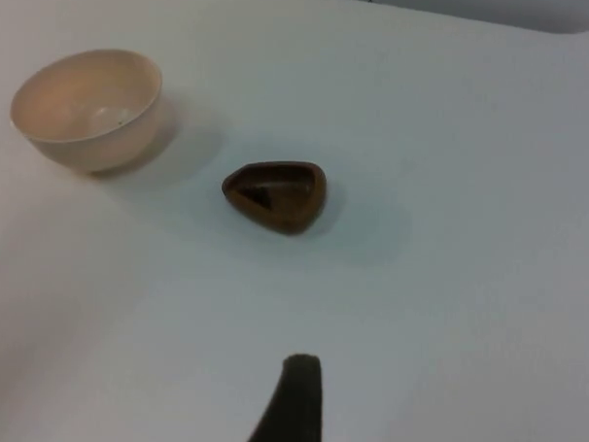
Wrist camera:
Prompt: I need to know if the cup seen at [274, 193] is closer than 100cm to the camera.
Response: Yes.

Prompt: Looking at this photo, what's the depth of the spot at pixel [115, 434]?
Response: ~40.6cm.

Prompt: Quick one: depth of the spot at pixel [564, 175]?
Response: ~53.2cm.

